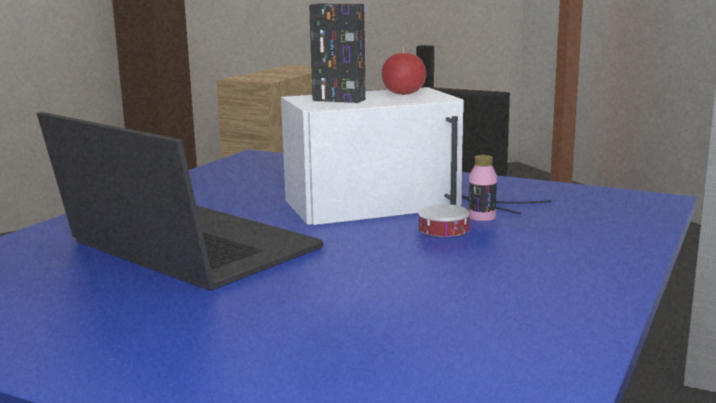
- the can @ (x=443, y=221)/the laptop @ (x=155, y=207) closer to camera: laptop
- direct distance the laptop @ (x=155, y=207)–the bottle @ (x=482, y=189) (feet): 2
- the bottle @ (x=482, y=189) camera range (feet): 5
